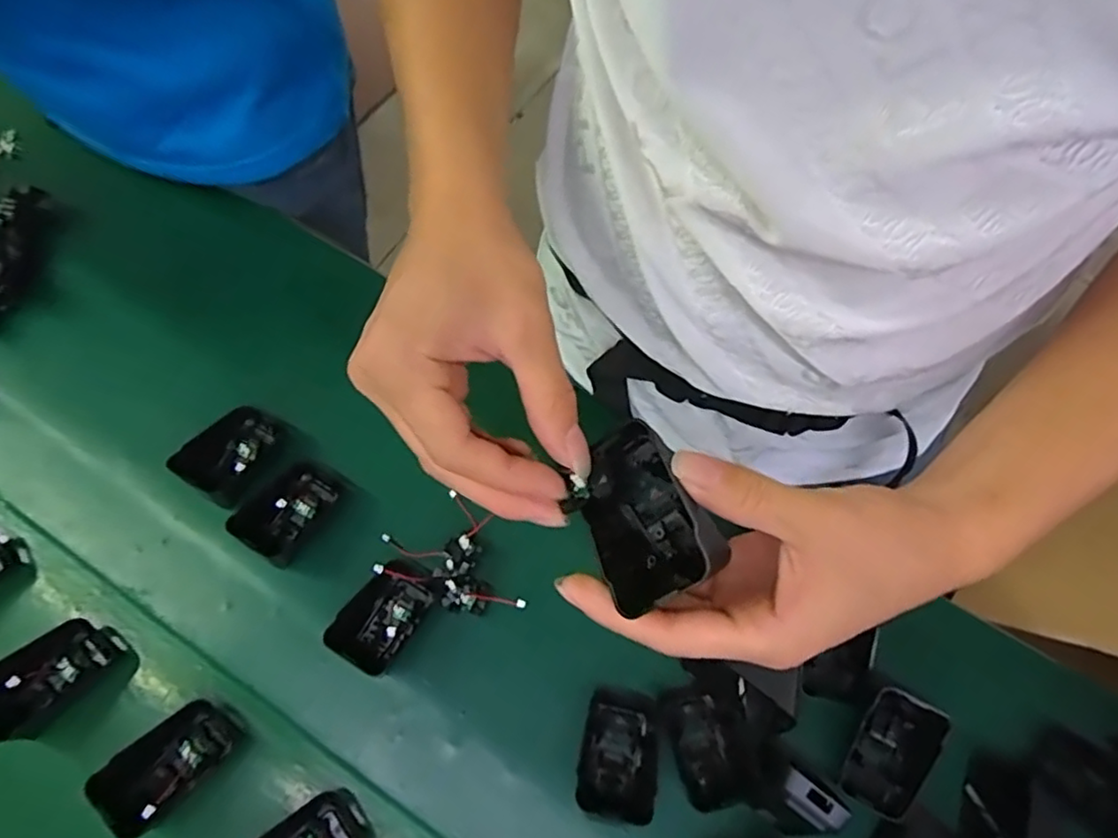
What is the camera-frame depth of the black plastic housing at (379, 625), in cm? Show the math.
Opposite edges: (418, 564), (348, 661)
Physical size across the view ≈ 7.6 cm
Size in the image = √((418 − 348)² + (661 − 564)²) = 120 px
Focal length ≈ 650 px
Distance = focal length × physical size / size in the image = 650 × 7.6 / 120 = 41.2 cm
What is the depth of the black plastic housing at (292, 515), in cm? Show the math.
Opposite edges: (321, 467), (250, 549)
Physical size across the view ≈ 7.3 cm
Size in the image = √((321 − 250)² + (549 − 467)²) = 108 px
Distance = focal length × physical size / size in the image = 650 × 7.3 / 108 = 43.9 cm
